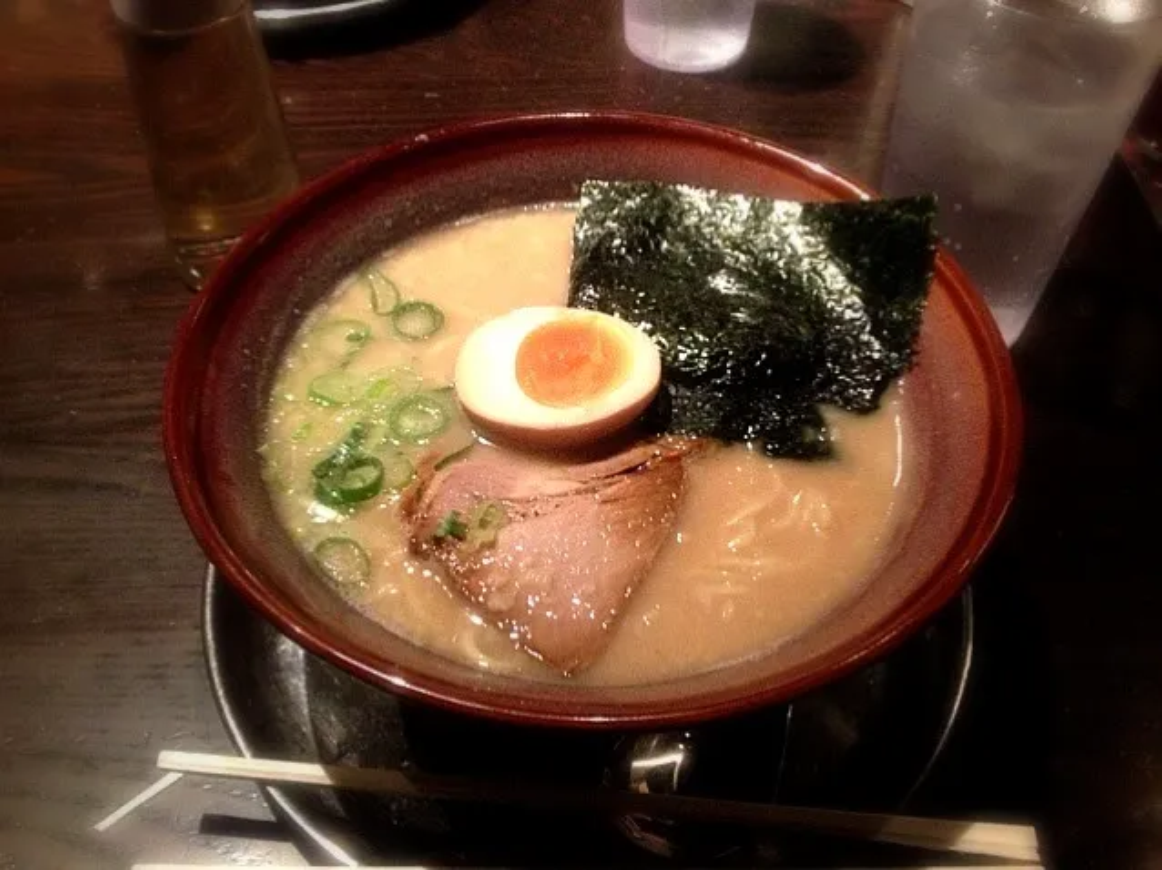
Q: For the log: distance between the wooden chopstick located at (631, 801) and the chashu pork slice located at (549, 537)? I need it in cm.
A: It comes to 7.0 centimetres.
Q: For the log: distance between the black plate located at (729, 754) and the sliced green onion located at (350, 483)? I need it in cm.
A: It comes to 12.3 centimetres.
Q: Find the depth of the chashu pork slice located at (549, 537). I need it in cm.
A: Depth: 41.7 centimetres.
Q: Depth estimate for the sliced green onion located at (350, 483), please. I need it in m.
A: Close to 0.434 metres.
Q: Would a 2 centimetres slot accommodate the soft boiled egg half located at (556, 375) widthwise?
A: no
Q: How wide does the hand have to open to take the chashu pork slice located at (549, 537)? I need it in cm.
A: That'd be about 6.6 centimetres.
